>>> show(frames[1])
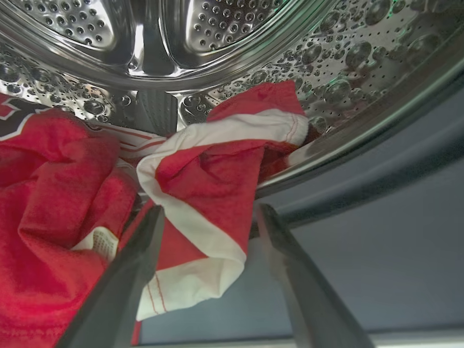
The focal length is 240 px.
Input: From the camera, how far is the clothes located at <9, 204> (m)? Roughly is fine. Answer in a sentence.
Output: The clothes located at <9, 204> sit about 0.12m away.
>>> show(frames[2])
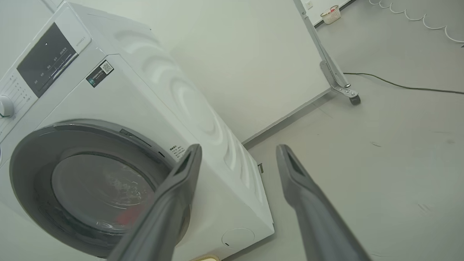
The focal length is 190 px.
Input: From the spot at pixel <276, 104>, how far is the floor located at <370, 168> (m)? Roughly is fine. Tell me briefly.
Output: Roughly 0.53m in a straight line.
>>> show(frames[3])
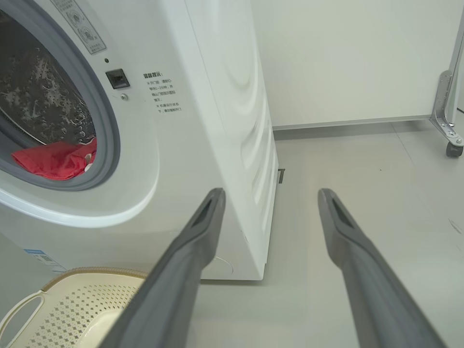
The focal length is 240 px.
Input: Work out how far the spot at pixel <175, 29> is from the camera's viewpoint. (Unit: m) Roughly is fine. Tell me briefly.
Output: Somewhere near 0.22m.
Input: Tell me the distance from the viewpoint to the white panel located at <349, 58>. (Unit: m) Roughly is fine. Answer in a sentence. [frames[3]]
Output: That's 0.67m.
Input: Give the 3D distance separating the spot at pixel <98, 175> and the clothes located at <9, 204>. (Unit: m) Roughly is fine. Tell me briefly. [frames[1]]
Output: Estimated: 0.05m.
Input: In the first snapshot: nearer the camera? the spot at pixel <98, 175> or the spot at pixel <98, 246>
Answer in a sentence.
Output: The spot at pixel <98, 246> is closer.
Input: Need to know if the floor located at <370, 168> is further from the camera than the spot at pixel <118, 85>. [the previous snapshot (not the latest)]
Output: Yes.
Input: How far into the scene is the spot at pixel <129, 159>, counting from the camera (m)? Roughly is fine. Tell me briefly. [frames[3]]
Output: Maybe 0.35m.
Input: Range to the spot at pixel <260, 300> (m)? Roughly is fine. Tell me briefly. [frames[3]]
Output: Around 0.47m.
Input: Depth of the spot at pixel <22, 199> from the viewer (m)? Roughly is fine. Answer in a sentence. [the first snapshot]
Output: It's about 0.12m away.
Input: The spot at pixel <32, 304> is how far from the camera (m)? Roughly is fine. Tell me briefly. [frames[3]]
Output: 0.45m or so.
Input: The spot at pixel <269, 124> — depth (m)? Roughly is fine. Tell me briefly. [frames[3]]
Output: Estimated at 0.67m.
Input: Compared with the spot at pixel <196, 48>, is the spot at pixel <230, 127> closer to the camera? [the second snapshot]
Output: No.
